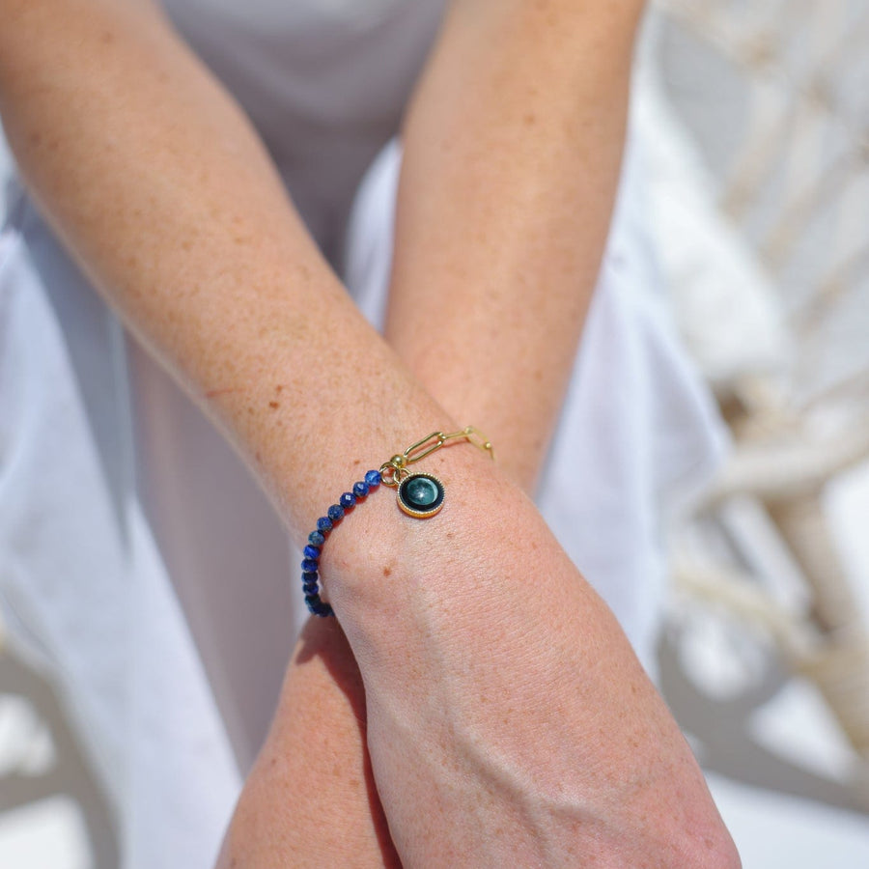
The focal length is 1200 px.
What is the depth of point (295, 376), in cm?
32.2
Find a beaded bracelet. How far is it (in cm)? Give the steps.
Pixel: (407, 499)
Opposite edges: (303, 574), (471, 426)
Size in the image = sqrt((471 - 303)**2 + (574 - 426)**2) = 224 px
Real size ~ 5.8 cm
Distance from the camera = focal length * real size / size in the image = 1200 * 5.8 / 224 = 31.1 cm
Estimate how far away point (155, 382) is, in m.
0.377
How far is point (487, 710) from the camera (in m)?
0.295
